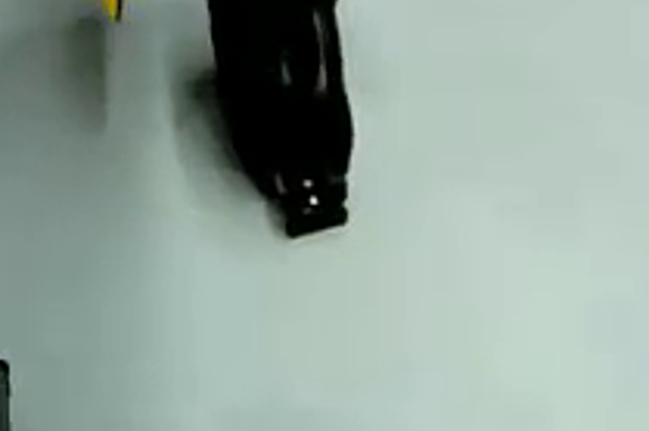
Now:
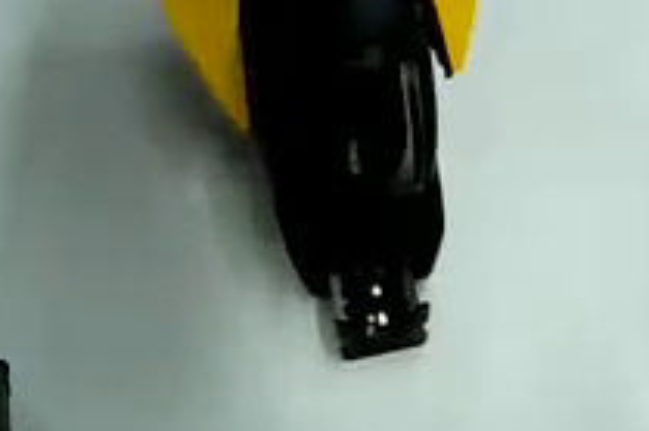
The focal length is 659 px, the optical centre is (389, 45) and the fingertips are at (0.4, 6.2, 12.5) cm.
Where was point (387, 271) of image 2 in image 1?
[315, 168]
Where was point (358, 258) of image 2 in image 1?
[294, 160]
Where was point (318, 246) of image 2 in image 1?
[264, 152]
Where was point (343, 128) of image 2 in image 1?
[276, 44]
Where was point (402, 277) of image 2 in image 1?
[326, 172]
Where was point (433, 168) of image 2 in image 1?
[340, 87]
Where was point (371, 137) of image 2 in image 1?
[296, 55]
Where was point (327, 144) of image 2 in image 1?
[272, 63]
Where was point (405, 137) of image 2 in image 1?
[319, 63]
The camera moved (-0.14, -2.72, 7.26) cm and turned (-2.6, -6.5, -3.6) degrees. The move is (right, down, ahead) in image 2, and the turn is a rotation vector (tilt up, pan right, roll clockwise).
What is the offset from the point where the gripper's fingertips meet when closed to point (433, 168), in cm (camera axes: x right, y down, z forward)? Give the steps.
Same point in image 1: (340, 87)
Lens distortion: small
Corrected for the turn = (340, 87) rotated by (2.6, 6.5, 3.6) degrees = (413, 56)
Shift in y = 56 − 168 = -112 px
Pixels from centre = 56 − 45 = 11 px
Depth = (focal length × move down − pixels from centre × move ahead) ÷ shift = (659 × (-2.72) − 11 × 7.26) ÷ (-112) = (-1792.48 − 79.86) ÷ (-112) = -1872.34 ÷ (-112) = 16.7 cm
Right of the camera = (x − centre x) × depth ÷ focal length = (433 − 389) × 16.7 ÷ 659 = 1.1 cm
Down from the camera = (y − centre y) × depth ÷ focal length = (168 − 45) × 16.7 ÷ 659 = 3.1 cm
From the fingertips = (right, down, depth) − fingertips = (1.1, 3.1, 16.7) − (0.4, 6.2, 12.5) = (0.7, -3.1, 4.2) cm
Between the fingers? no
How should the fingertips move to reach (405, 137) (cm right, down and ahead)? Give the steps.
Same point in image 1: (319, 63)
Lens distortion: small
Corrected for the turn = (319, 63) rotated by (2.6, 6.5, 3.6) degrees = (394, 31)
Shift in y = 31 − 137 = -106 px
Pixels from centre = 31 − 45 = -14 px
Depth = (focal length × move down − pixels from centre × move ahead) ÷ shift = (659 × (-2.72) − (-14) × 7.26) ÷ (-106) = (-1792.48 − (-101.64)) ÷ (-106) = -1690.84 ÷ (-106) = 16.0 cm
Right of the camera = (x − centre x) × depth ÷ focal length = (405 − 389) × 16.0 ÷ 659 = 0.4 cm
Down from the camera = (y − centre y) × depth ÷ focal length = (137 − 45) × 16.0 ÷ 659 = 2.2 cm
From the fingertips = (right, down, depth) − fingertips = (0.4, 2.2, 16.0) − (0.4, 6.2, 12.5) = (0.0, -4.0, 3.5) cm
Between the fingers? no
